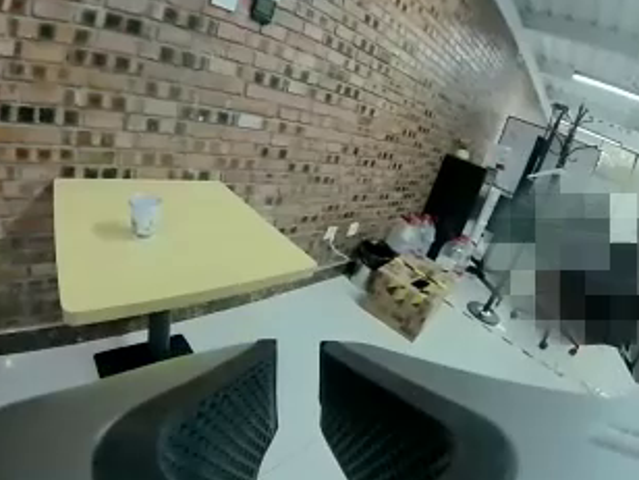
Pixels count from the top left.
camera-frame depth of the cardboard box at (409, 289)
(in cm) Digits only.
172.7
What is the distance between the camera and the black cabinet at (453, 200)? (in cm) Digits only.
259.8
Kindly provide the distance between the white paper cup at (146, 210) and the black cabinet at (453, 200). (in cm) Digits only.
260.9
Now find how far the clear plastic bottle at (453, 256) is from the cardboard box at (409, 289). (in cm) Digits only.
90.2
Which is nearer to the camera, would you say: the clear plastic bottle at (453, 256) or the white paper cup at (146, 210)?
white paper cup
